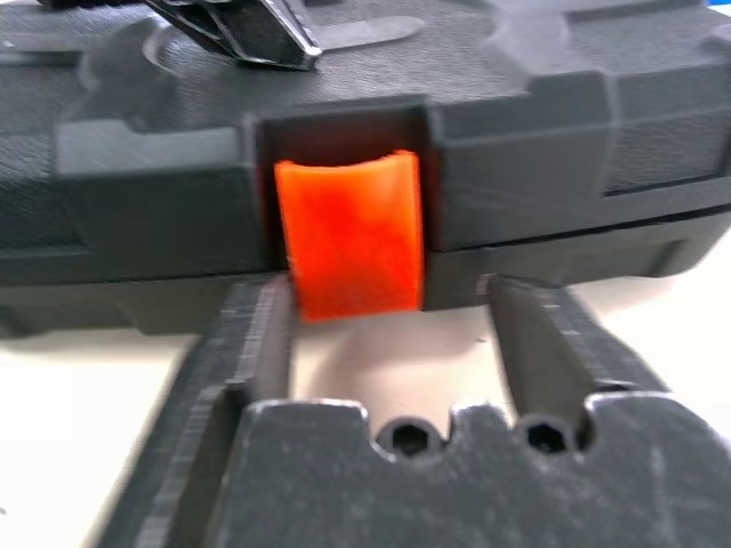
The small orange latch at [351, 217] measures 2.9 cm across.
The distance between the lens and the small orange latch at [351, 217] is 9.3 cm.
